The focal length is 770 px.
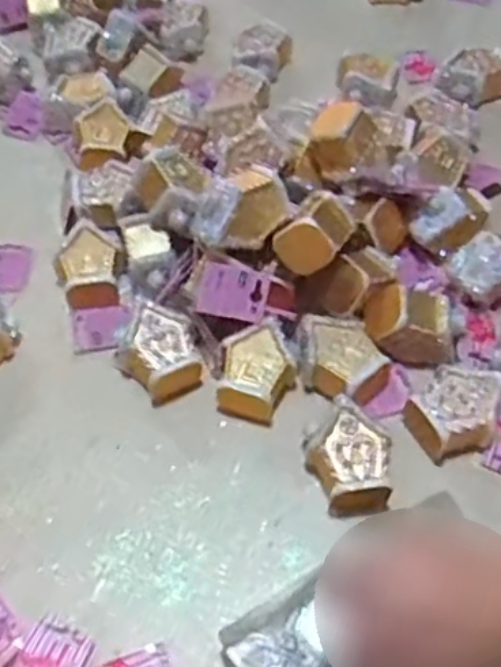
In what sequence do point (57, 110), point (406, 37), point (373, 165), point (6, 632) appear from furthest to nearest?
point (406, 37) > point (57, 110) > point (373, 165) > point (6, 632)

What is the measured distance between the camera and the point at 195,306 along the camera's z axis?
0.698m

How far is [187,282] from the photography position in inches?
27.64

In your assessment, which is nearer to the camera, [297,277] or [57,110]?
[297,277]

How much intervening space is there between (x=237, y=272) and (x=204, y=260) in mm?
31

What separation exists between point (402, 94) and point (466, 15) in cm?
18.2

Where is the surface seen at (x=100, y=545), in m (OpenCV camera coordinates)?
(-0.121, 0.168, 0.630)

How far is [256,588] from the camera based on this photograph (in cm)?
61.4

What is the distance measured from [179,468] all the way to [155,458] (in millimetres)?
23

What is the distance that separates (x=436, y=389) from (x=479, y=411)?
38mm

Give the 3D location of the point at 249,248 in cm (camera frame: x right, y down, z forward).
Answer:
(-0.1, -7.7, 68.9)

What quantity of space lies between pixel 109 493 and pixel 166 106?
439 mm

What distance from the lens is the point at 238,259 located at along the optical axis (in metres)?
0.700

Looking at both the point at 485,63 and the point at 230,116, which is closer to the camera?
the point at 230,116

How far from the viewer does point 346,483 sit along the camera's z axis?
61.7 centimetres

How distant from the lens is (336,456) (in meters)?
0.629

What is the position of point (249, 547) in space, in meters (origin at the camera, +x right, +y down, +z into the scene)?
(-0.001, 0.170, 0.633)

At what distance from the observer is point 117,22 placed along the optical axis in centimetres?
87.5

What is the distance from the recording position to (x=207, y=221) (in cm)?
67.1

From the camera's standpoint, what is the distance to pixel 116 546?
2.067 ft

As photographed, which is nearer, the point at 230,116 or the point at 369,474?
the point at 369,474

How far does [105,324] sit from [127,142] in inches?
8.92

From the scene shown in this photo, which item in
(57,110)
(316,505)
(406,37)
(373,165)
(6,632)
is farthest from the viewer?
(406,37)
